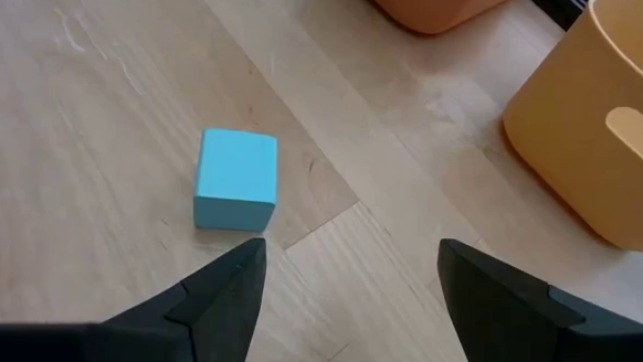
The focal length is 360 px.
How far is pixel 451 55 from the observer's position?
0.26m

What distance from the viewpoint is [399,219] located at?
0.18 metres

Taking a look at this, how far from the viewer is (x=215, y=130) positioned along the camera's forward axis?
13.9 centimetres

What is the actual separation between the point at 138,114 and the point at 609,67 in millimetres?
216

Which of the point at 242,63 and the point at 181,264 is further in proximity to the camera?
the point at 242,63

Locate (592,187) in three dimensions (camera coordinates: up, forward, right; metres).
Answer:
(-0.003, 0.196, 0.149)

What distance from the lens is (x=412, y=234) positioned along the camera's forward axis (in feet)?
0.58

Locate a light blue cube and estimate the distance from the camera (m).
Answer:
[235, 179], 0.132 m

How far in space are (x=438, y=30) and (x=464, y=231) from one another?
0.15 metres

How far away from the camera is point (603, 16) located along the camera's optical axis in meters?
0.25

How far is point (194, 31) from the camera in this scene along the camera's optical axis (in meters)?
0.20

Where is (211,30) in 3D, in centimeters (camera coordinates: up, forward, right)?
(8.6, 20.4, -6.3)

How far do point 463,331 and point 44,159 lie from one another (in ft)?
0.54

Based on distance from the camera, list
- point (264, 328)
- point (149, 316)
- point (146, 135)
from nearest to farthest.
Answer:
point (149, 316) → point (264, 328) → point (146, 135)

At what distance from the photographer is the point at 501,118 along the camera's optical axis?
24.4cm

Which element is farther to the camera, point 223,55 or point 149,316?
point 223,55

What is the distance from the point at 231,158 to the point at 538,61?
281 mm

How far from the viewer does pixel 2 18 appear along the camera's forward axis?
6.64 inches
